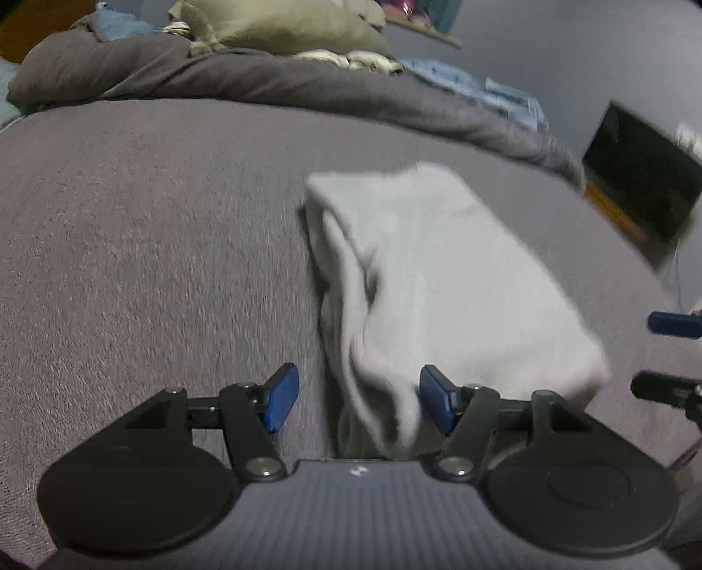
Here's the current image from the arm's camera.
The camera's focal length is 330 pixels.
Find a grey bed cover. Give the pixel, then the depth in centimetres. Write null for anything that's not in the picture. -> (153, 262), 27 cm
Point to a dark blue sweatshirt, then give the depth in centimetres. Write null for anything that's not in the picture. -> null
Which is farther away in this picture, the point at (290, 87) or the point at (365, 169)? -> point at (290, 87)
